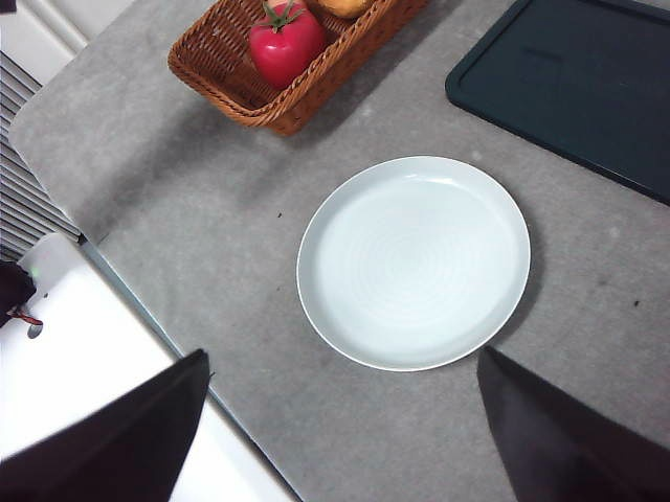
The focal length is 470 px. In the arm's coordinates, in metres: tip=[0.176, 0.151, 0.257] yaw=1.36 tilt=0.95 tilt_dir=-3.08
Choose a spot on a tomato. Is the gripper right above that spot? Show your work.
Tomato: at (284, 44)
Spot straight below the gripper: (465, 464)
Gap right in the picture ≈ -0.116 m
Gap up in the picture ≈ 0.370 m
Picture right, in the arm's axes = (cos(yaw), sin(yaw)) = (cos(1.36), sin(1.36)) = (0.209, 0.978)
Picture up, in the arm's axes = (-sin(yaw), cos(yaw)) = (-0.978, 0.209)
Move = gap right · picture right + gap up · picture up = -0.116 · (0.209, 0.978) + 0.370 · (-0.978, 0.209) = (-0.386, -0.036) m
New position = tip + move = (0.176, 0.151) + (-0.386, -0.036) = (-0.210, 0.115) m
Length of the move = √((-0.386)² + (-0.036)²) = 0.388 m
Lined up (within 0.02 m)? 0.388 ≥ 0.02, so no
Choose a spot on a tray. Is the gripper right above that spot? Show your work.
Tray: at (576, 85)
Spot straight below the gripper: (465, 464)
Gap right in the picture ≈ 0.131 m
Gap up in the picture ≈ 0.290 m
Picture right, in the arm's axes = (cos(yaw), sin(yaw)) = (cos(1.36), sin(1.36)) = (0.209, 0.978)
Picture up, in the arm's axes = (-sin(yaw), cos(yaw)) = (-0.978, 0.209)
Move = gap right · picture right + gap up · picture up = 0.131 · (0.209, 0.978) + 0.290 · (-0.978, 0.209) = (-0.256, 0.189) m
New position = tip + move = (0.176, 0.151) + (-0.256, 0.189) = (-0.080, 0.340) m
Length of the move = √((-0.256)² + 0.189²) = 0.318 m
Lined up (within 0.02 m)? 0.318 ≥ 0.02, so no
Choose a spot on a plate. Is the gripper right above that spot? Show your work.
Plate: at (412, 263)
Spot straight below the gripper: (465, 464)
Gap right in the picture ≈ -0.021 m
Gap up in the picture ≈ 0.149 m
Picture right, in the arm's axes = (cos(yaw), sin(yaw)) = (cos(1.36), sin(1.36)) = (0.209, 0.978)
Picture up, in the arm's axes = (-sin(yaw), cos(yaw)) = (-0.978, 0.209)
Move = gap right · picture right + gap up · picture up = -0.021 · (0.209, 0.978) + 0.149 · (-0.978, 0.209) = (-0.150, 0.011) m
New position = tip + move = (0.176, 0.151) + (-0.150, 0.011) = (0.026, 0.162) m
Length of the move = √((-0.150)² + 0.011²) = 0.150 m
Lined up (within 0.02 m)? 0.150 ≥ 0.02, so no
